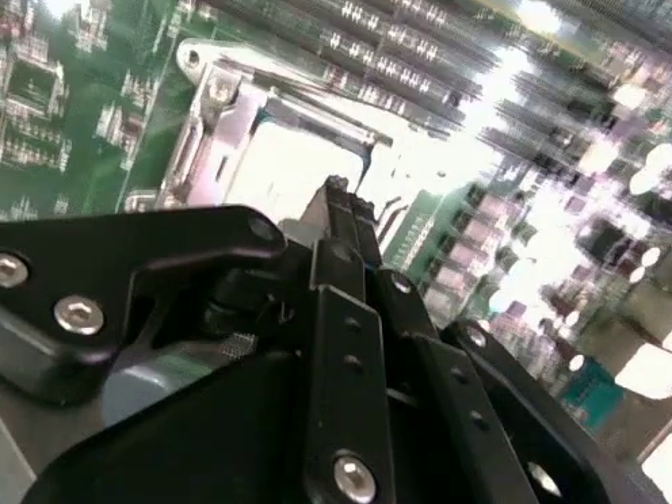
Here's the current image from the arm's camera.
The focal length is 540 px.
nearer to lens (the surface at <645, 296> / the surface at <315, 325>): the surface at <315, 325>
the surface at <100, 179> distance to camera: 18.5 cm
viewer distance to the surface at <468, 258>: 20.4 cm
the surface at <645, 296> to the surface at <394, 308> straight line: 14.9 cm
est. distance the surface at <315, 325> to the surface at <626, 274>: 16.8 cm
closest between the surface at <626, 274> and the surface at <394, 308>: the surface at <394, 308>
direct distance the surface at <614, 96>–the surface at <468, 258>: 7.1 cm
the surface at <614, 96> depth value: 17.7 cm
